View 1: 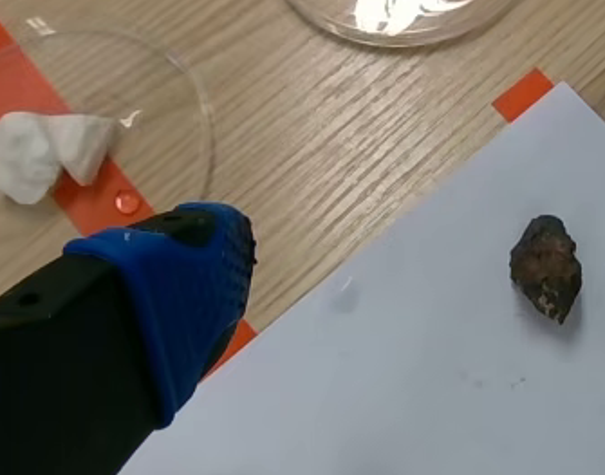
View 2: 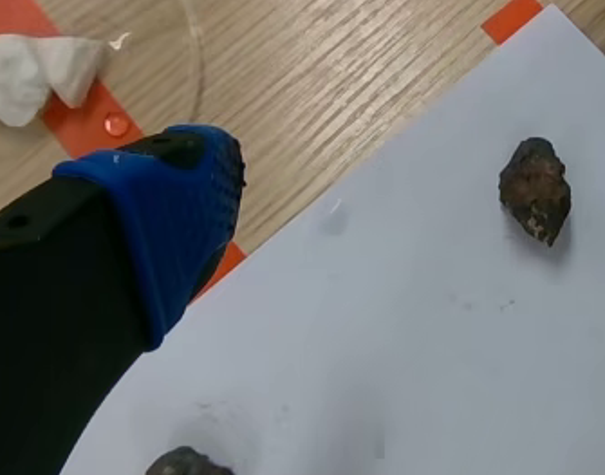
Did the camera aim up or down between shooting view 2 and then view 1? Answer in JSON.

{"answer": "up"}

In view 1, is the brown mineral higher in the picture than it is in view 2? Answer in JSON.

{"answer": "no"}

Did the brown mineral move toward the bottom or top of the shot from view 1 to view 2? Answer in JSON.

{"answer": "top"}

